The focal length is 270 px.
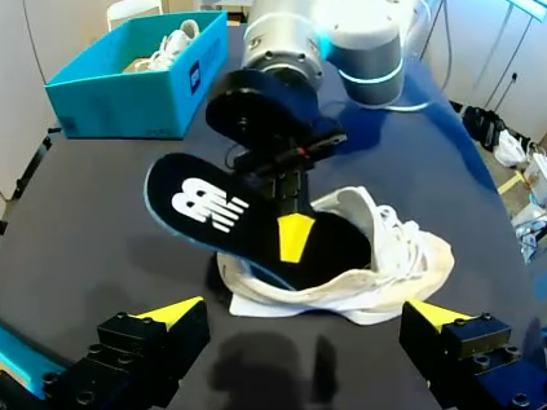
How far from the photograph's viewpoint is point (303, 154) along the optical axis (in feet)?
0.77

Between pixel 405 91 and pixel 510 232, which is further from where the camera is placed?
pixel 405 91

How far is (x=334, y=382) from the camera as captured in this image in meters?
0.25

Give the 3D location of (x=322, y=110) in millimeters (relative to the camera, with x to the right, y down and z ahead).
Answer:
(99, -197, 539)

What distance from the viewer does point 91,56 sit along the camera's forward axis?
0.47 m

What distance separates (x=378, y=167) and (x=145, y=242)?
1.284 feet

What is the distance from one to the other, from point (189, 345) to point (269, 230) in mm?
138

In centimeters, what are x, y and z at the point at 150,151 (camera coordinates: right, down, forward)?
(-22.0, -9.2, 44.5)

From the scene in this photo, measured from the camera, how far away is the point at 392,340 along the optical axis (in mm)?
280

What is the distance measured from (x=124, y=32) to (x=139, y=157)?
44.7 cm

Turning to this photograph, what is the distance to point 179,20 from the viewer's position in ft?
1.89

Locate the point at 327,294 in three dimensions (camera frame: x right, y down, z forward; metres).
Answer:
(0.048, 0.081, 0.236)

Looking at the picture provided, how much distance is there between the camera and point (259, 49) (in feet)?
0.85

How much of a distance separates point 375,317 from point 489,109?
8.622 feet

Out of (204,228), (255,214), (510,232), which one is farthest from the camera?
(510,232)

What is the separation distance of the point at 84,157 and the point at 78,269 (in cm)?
23.7

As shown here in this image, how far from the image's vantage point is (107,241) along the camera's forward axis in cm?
34.2

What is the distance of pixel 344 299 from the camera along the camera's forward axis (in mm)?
257

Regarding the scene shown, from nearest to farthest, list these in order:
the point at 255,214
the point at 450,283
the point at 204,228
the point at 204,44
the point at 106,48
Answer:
the point at 204,228 → the point at 255,214 → the point at 450,283 → the point at 204,44 → the point at 106,48

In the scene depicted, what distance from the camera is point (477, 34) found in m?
1.41

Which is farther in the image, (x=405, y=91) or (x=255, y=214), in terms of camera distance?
(x=405, y=91)

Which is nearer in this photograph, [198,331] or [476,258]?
[198,331]

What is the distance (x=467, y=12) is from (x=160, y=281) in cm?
246.3
